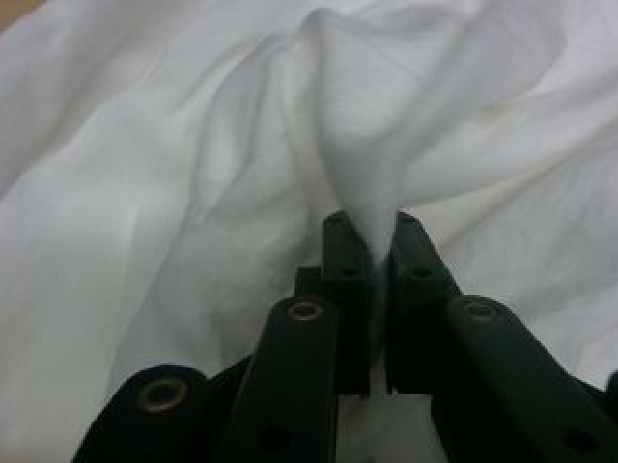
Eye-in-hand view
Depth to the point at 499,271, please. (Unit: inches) 5.4 in
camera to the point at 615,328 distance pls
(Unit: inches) 5.1 in
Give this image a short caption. Black gripper pinching white cloth
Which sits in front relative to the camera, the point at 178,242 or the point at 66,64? the point at 178,242
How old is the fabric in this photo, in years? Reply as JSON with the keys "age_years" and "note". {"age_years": null, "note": "The age of the fabric can't be told from the photo."}
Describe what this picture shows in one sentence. A black two-fingered gripper holds a pinched fold of a rumpled white cloth that fills most of the view.
